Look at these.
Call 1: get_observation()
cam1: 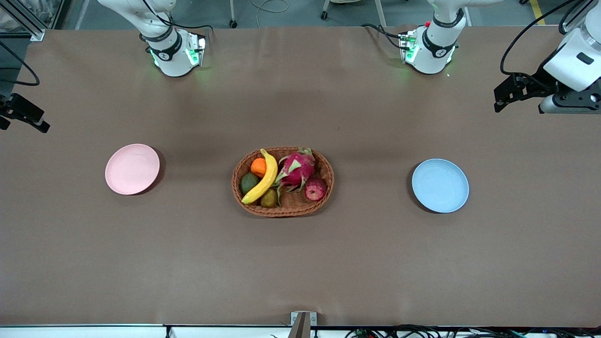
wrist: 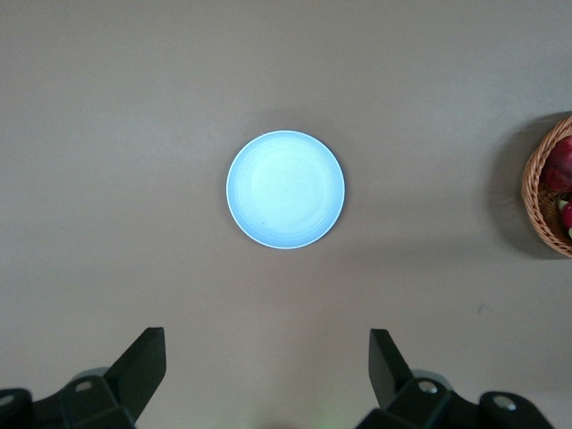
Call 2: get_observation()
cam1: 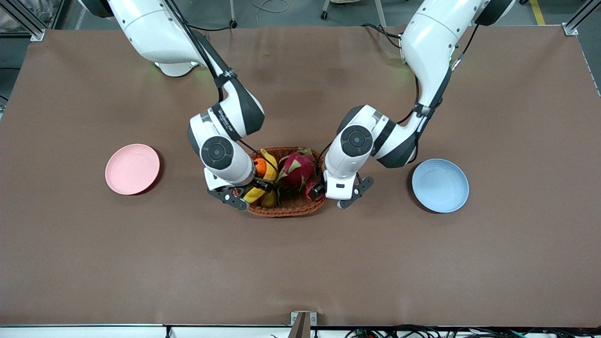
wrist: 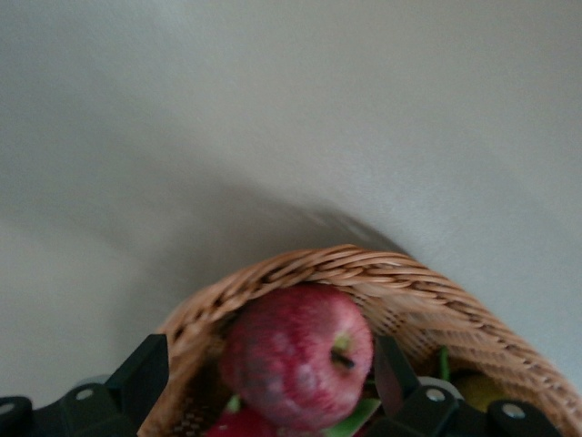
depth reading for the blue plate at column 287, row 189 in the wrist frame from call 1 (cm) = 59.8
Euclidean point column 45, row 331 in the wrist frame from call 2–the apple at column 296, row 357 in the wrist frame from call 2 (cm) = 19.1
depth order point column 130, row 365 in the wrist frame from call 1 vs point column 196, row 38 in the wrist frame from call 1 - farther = point column 196, row 38 in the wrist frame from call 1
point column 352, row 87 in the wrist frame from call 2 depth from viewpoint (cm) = 22.5
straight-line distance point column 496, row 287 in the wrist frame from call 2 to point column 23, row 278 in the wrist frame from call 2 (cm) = 33.9
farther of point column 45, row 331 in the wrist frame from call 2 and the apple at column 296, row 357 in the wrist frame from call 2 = point column 45, row 331 in the wrist frame from call 2
